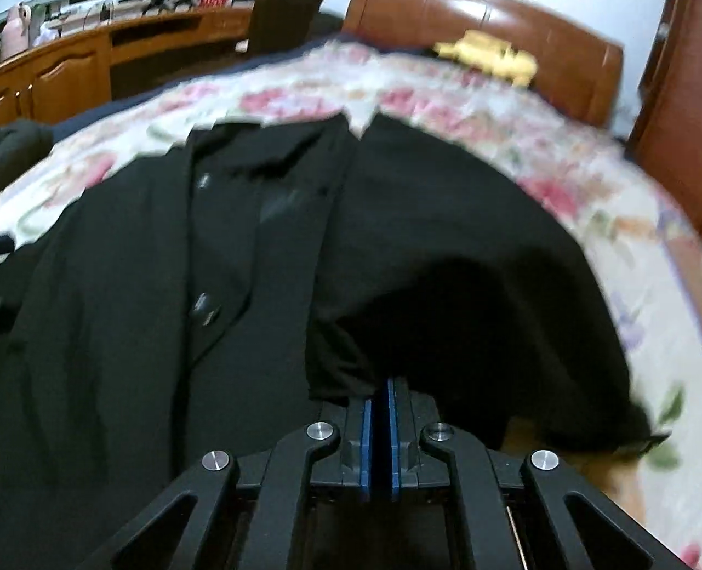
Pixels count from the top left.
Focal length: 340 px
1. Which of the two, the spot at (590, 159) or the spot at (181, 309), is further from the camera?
spot at (590, 159)
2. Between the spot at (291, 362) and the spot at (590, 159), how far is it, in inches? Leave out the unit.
30.2
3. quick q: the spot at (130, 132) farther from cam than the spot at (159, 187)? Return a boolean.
true
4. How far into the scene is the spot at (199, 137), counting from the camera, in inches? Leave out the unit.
13.2
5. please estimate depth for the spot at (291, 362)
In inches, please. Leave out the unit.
6.7
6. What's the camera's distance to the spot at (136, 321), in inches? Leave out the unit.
6.6
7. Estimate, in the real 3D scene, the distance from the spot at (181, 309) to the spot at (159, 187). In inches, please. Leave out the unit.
6.1
